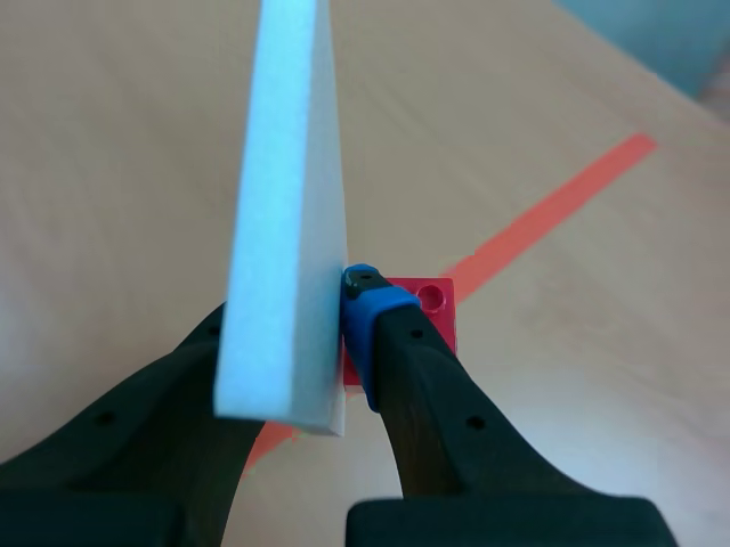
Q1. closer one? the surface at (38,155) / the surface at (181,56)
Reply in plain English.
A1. The surface at (38,155) is closer to the camera.

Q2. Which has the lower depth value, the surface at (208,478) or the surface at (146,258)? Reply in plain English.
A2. Looks like the surface at (208,478).

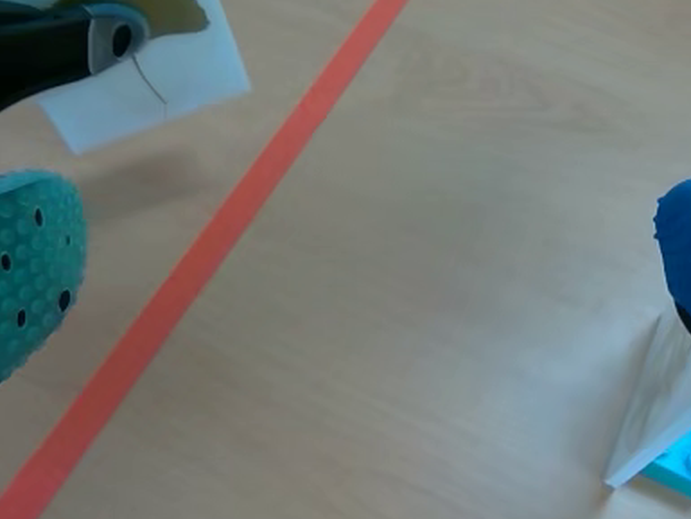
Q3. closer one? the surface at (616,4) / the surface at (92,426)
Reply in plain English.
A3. The surface at (92,426) is closer to the camera.

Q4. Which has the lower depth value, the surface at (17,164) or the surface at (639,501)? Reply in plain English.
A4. Looks like the surface at (639,501).

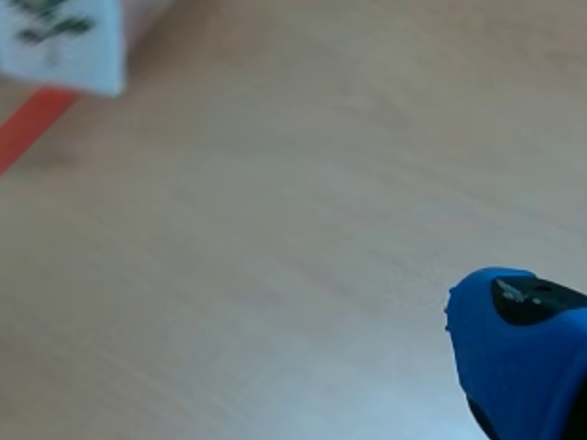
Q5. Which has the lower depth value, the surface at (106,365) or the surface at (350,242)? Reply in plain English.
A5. Looks like the surface at (106,365).

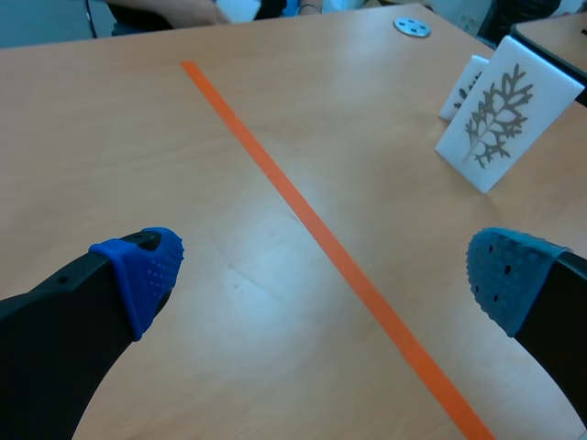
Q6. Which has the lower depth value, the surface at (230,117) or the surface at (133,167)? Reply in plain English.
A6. Looks like the surface at (133,167).

